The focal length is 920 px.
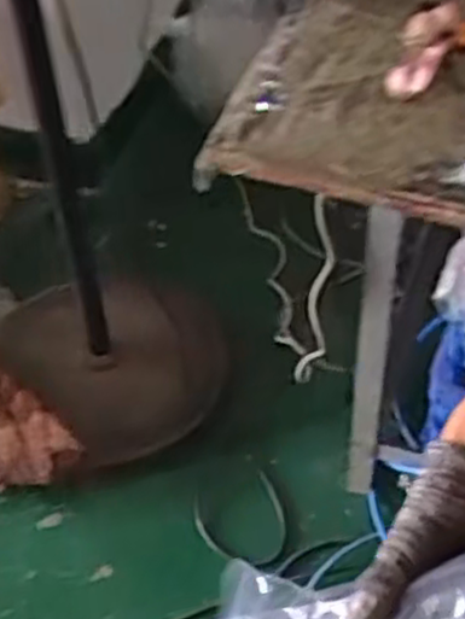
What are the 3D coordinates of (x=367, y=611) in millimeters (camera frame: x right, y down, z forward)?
(67, 151, 444)

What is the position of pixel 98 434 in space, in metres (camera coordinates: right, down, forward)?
(-0.211, 0.200, 1.472)

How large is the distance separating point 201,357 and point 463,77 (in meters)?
0.849

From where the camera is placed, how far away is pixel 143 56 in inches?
77.63

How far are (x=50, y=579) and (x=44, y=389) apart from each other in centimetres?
31.3

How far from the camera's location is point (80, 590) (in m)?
1.362

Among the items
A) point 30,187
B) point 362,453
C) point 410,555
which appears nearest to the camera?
point 410,555

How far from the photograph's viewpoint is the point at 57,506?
4.793ft

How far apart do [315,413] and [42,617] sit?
0.562m

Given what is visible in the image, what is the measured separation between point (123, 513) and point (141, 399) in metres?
0.191

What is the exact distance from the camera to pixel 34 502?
145.8cm

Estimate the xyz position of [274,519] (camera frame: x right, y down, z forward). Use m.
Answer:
(0.065, 0.331, 1.428)

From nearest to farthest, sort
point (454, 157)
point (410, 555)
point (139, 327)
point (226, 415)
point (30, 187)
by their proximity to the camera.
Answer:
point (410, 555) < point (454, 157) < point (226, 415) < point (139, 327) < point (30, 187)

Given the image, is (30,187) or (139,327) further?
(30,187)

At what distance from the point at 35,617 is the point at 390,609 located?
100.2 cm

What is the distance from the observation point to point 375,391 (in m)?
1.273

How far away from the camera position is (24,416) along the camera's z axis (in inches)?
59.02

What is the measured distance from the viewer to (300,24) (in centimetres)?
94.0

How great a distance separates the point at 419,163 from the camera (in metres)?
0.805

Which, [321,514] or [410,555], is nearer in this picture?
[410,555]

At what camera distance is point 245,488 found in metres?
1.497

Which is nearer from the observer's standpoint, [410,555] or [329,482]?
[410,555]

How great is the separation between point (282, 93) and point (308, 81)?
0.033 meters
